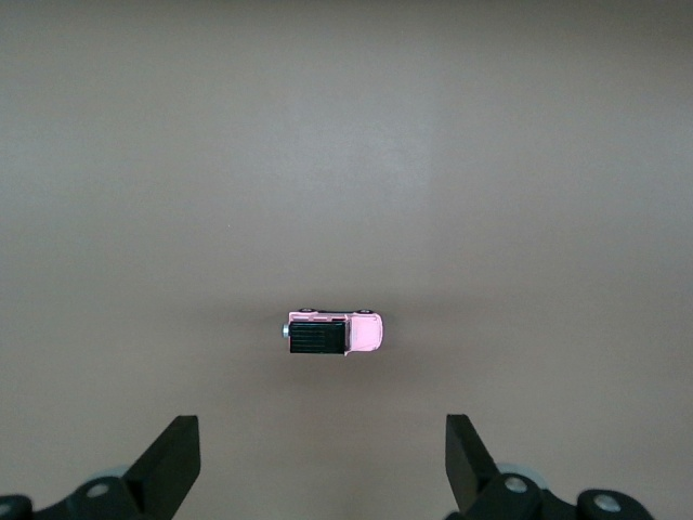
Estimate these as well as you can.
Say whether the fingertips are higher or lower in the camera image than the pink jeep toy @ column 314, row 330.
Lower
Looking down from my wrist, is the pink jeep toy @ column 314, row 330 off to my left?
Yep
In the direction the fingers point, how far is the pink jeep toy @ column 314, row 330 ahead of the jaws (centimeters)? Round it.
~37 centimeters
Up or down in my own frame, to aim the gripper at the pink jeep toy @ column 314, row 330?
Down
